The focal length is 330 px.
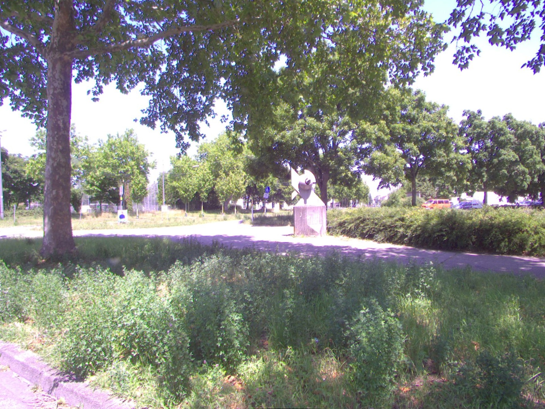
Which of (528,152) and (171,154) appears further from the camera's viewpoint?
(171,154)

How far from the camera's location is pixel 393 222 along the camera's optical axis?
488 inches

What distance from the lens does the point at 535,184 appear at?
113ft

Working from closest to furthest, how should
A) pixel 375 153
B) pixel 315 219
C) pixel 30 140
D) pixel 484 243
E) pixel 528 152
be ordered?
pixel 484 243 → pixel 315 219 → pixel 375 153 → pixel 528 152 → pixel 30 140

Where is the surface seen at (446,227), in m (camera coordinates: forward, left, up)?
(10.29, -5.44, -0.70)

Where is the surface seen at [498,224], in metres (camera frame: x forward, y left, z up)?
(9.59, -6.63, -0.55)

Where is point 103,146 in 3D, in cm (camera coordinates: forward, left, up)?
(5563, 2760, 902)

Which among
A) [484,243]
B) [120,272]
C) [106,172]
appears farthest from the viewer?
[106,172]

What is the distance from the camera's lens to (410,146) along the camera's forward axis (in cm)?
2510

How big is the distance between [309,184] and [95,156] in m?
44.2

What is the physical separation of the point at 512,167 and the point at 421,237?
23.9m

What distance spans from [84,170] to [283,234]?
43.5 metres

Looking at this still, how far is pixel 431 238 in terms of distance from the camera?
1089cm

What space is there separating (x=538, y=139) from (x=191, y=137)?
35288 mm

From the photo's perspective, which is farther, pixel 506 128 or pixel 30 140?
pixel 30 140

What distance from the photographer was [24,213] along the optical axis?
176 feet

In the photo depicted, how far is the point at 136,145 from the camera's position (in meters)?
56.1

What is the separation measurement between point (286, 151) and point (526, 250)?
1592cm

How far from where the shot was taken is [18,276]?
5714 millimetres

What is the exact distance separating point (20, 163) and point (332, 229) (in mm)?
58153

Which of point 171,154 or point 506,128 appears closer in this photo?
point 506,128

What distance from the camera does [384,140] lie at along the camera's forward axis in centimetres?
2208

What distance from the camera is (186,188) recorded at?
5036 centimetres
